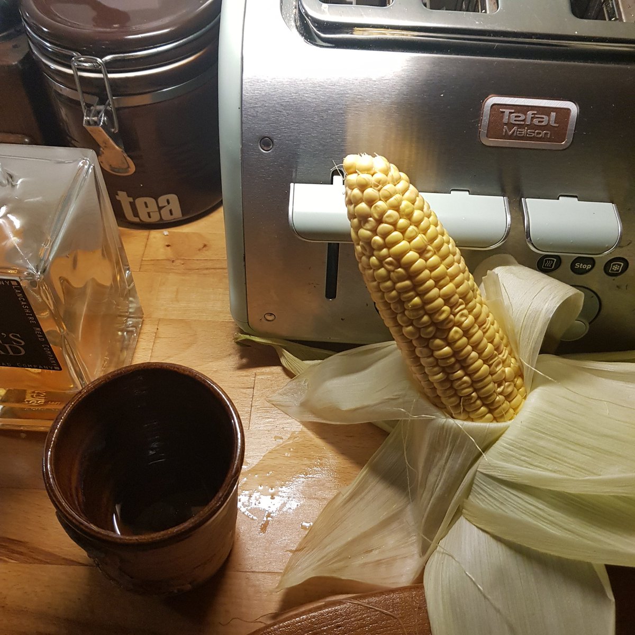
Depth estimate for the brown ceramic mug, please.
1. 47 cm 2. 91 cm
1
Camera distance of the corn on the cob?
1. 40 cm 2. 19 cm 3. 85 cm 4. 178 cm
1
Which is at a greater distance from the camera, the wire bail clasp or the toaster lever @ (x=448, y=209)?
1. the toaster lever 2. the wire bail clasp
2
